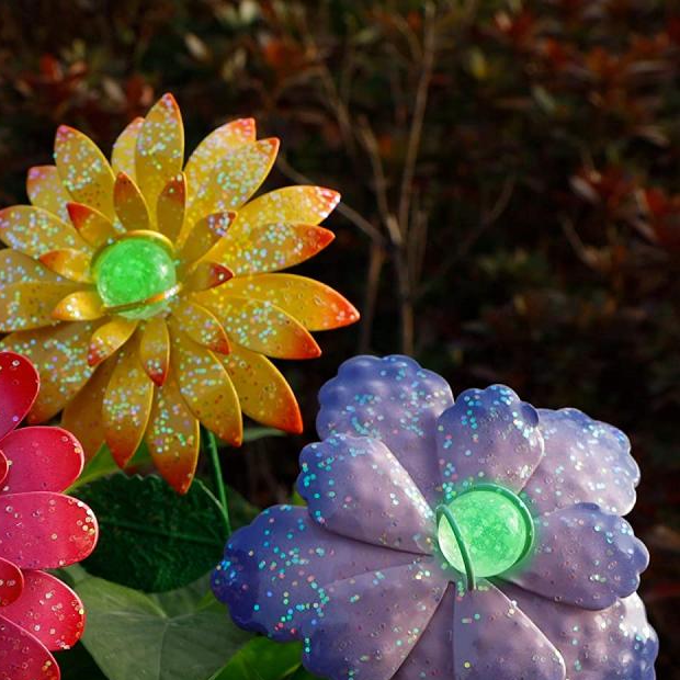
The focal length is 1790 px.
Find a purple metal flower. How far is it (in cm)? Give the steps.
Location: (450, 566)
Edge pixels: (298, 490), (650, 665)
Size in the image = √((650 - 298)² + (665 - 490)²) = 393 px
Actual size ≈ 10.3 cm
Distance = focal length · actual size / size in the image = 1790 · 10.3 / 393 = 46.9 cm
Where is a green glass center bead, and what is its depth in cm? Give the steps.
Location: (484, 531)
Edge pixels: (437, 540), (532, 522)
Size in the image = √((532 - 437)² + (540 - 522)²) = 97 px
Actual size ≈ 2.6 cm
Distance = focal length · actual size / size in the image = 1790 · 2.6 / 97 = 48.0 cm
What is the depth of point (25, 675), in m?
0.454
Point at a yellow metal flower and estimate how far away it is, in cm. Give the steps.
Location: (161, 286)
Edge pixels: (40, 421), (276, 142)
Size in the image = √((276 - 40)² + (421 - 142)²) = 365 px
Actual size ≈ 10.4 cm
Distance = focal length · actual size / size in the image = 1790 · 10.4 / 365 = 51.0 cm
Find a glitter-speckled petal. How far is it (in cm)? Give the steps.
Location: (289, 569)
Edge pixels: (216, 593), (398, 552)
Size in the image = √((398 - 216)² + (593 - 552)²) = 187 px
Actual size ≈ 4.9 cm
Distance = focal length · actual size / size in the image = 1790 · 4.9 / 187 = 46.9 cm
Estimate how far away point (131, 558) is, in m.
0.530
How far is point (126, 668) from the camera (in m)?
0.471
